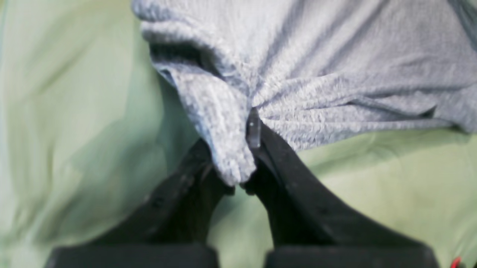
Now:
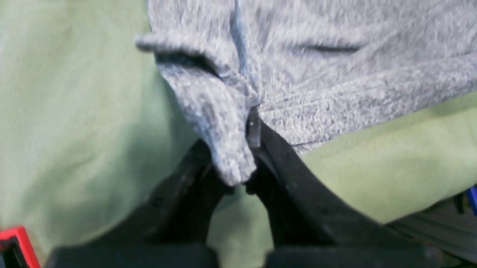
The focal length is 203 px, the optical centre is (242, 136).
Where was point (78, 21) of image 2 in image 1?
out of view
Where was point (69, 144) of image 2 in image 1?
out of view
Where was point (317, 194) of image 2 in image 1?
on the gripper
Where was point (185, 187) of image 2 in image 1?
on the gripper
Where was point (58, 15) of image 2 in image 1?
out of view
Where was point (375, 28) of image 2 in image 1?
hidden
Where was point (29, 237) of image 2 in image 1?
out of view
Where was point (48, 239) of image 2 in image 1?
out of view
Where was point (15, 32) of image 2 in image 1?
out of view
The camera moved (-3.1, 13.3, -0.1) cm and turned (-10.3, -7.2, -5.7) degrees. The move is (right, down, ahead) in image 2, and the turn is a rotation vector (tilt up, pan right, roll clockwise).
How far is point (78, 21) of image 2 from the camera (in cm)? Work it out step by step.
Match in image 1: out of view, so can't triangulate
Estimated depth ≈ 15.4 cm
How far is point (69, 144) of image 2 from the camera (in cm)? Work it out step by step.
Match in image 1: out of view, so can't triangulate
Estimated depth ≈ 15.3 cm
